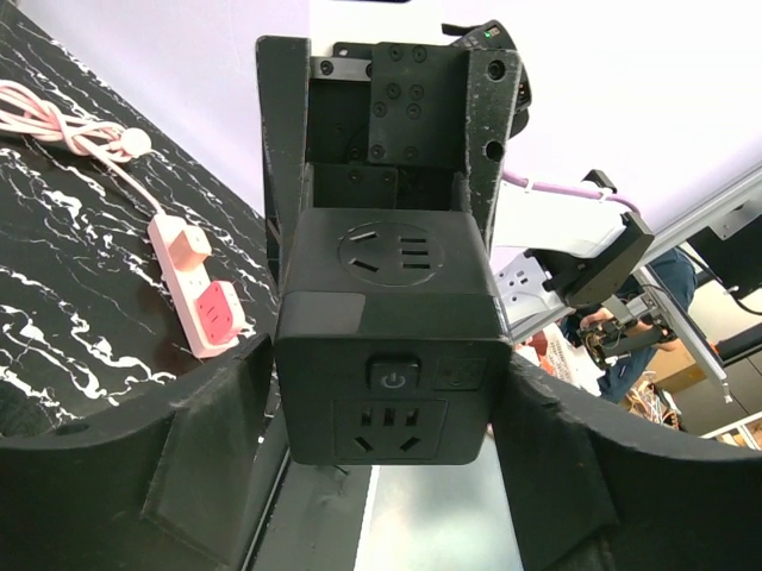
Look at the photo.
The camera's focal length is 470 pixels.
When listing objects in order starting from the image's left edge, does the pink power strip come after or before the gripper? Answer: before
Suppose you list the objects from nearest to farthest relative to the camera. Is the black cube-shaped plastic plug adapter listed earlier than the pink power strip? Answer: yes
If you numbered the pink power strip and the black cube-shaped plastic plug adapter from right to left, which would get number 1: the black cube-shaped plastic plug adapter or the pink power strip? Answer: the black cube-shaped plastic plug adapter
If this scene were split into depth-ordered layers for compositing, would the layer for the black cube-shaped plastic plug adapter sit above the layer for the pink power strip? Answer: yes
